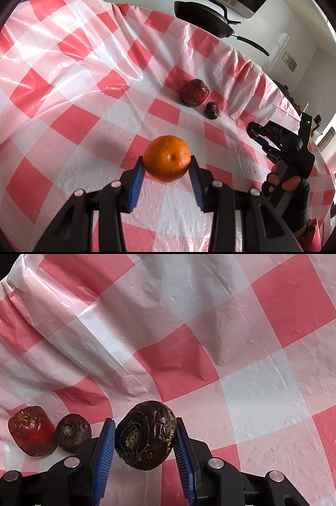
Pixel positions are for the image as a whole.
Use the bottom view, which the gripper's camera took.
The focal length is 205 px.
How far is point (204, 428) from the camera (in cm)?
14.4
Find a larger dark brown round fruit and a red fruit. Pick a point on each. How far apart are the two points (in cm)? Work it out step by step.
Larger dark brown round fruit: pixel (147, 439), depth: about 10.3 cm
Red fruit: pixel (32, 431), depth: about 19.6 cm
Offset in the image plane: about 12.6 cm
Depth offset = 19.6 - 10.3 = 9.3 cm
Total distance = sqrt(offset in the image plane^2 + depth offset^2) = sqrt(12.6^2 + 9.3^2) = 15.7 cm
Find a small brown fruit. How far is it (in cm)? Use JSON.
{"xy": [74, 433], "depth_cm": 19.2}
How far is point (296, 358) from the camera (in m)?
0.118
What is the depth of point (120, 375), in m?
0.183
